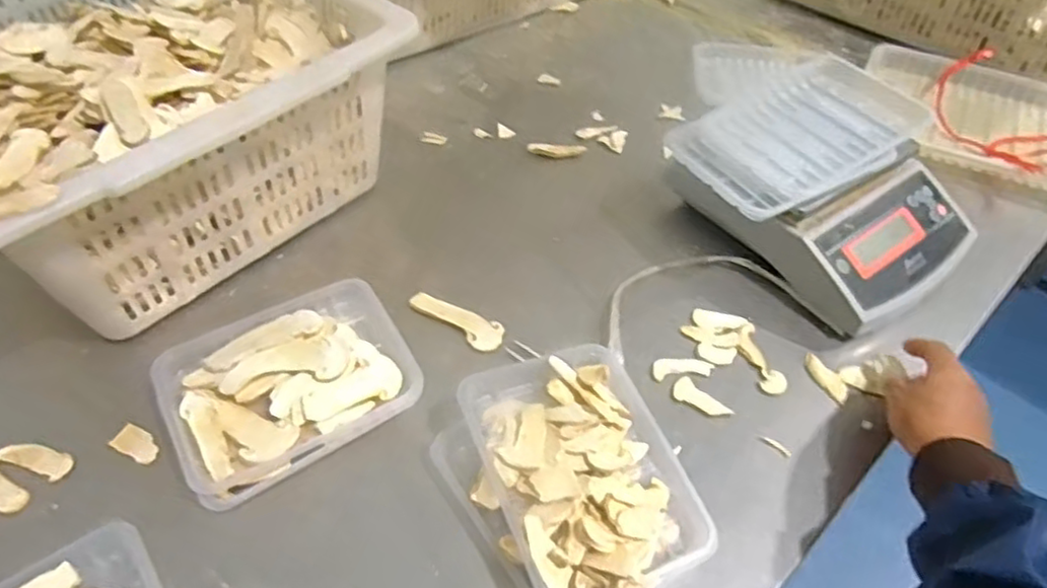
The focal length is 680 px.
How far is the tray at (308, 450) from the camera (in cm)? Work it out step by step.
Edge pixels: (172, 445), (400, 332)
Physical size ≈ 20.8 cm
Size in the image = √((400 - 172)² + (445 - 332)²) = 254 px
Depth = focal length · physical size / size in the image = 680 · 20.8 / 254 = 55.7 cm
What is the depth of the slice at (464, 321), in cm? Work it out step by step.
Edge pixels: (409, 304), (503, 341)
Physical size ≈ 9.3 cm
Size in the image = √((503 - 409)² + (341 - 304)²) = 101 px
Depth = focal length · physical size / size in the image = 680 · 9.3 / 101 = 62.6 cm
